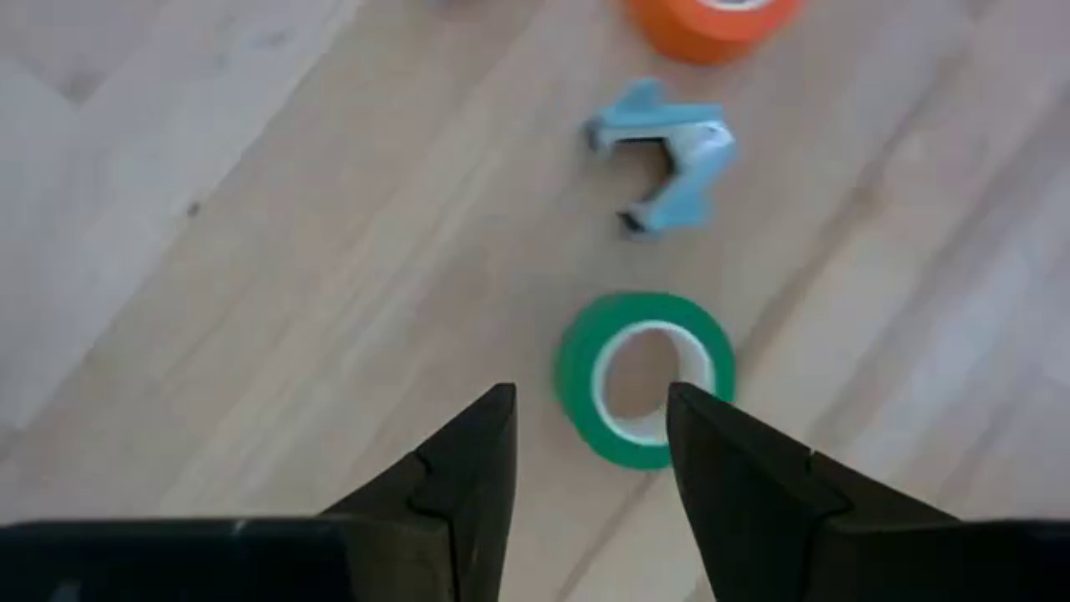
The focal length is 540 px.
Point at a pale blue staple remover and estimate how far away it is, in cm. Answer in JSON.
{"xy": [686, 126], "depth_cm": 18.7}
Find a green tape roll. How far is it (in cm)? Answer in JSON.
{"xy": [626, 440], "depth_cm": 18.5}
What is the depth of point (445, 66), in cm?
19.1
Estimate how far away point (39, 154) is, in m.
0.17
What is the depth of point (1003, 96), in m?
0.23
